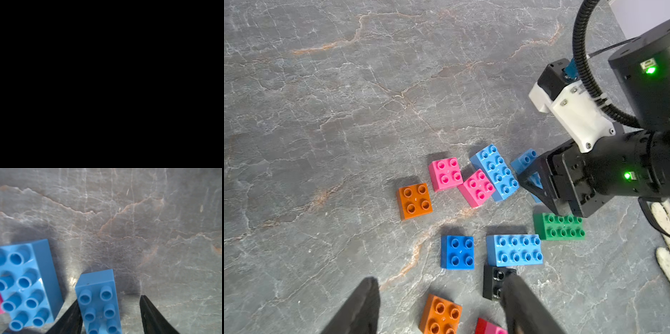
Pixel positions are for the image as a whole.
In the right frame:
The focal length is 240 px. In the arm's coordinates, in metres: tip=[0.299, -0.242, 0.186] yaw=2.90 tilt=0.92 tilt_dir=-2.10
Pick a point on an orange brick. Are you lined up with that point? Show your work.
Orange brick: at (441, 319)
Going straight down, the gripper lands at: (378, 273)
Error right in the picture ≈ 0.061 m
Error up in the picture ≈ -0.039 m
Picture right, in the arm's axes = (cos(yaw), sin(yaw)) = (cos(2.90), sin(2.90)) = (-0.971, 0.239)
Picture up, in the arm's axes = (-sin(yaw), cos(yaw)) = (-0.239, -0.971)
Move = error right · picture right + error up · picture up = 0.061 · (-0.971, 0.239) + (-0.039) · (-0.239, -0.971) = (-0.050, 0.052) m
New position = tip + move = (0.299, -0.242) + (-0.050, 0.052) = (0.249, -0.190) m
Length of the move = √((-0.050)² + 0.052²) = 0.072 m
Lined up (within 0.02 m)? 0.072 ≥ 0.02, so no
